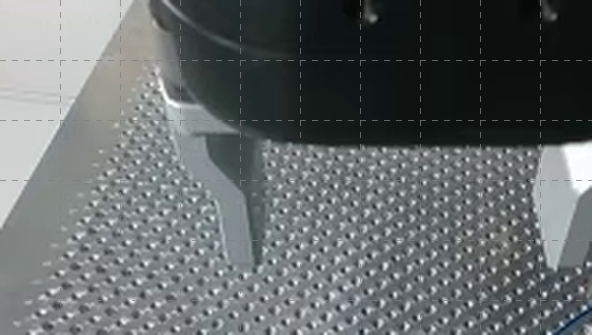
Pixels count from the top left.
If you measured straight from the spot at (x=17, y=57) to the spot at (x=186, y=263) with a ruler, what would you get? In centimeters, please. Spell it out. one hundred thirty-four centimetres
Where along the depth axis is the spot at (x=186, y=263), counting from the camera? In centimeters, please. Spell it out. sixty-five centimetres
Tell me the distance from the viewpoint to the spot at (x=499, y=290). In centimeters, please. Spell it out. sixty-four centimetres
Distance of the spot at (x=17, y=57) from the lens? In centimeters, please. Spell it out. one hundred eighty-five centimetres
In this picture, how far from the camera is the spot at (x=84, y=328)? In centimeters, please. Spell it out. sixty centimetres
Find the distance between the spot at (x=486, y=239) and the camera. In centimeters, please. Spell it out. sixty-eight centimetres
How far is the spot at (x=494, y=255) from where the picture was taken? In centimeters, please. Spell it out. sixty-seven centimetres
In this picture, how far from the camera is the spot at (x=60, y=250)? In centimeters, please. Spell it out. sixty-six centimetres
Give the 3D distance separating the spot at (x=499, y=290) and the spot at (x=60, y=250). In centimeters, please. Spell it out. thirty-five centimetres
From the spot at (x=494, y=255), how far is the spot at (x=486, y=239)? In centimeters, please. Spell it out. two centimetres
